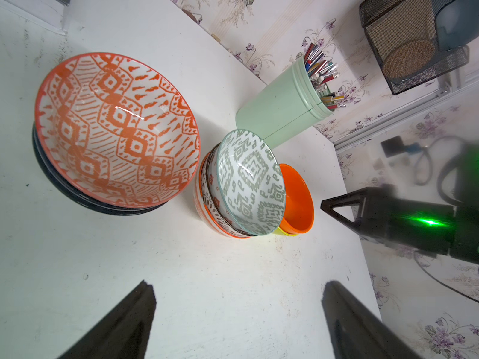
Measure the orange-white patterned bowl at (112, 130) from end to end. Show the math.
Physical size: about 11.4 cm
Endpoints: (67, 180), (167, 80)
Size in pixels = sqrt((167 - 67)^2 + (180 - 80)^2) = 141 px
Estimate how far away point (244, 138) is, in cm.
26.8
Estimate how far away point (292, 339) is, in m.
0.317
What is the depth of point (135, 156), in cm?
20.0
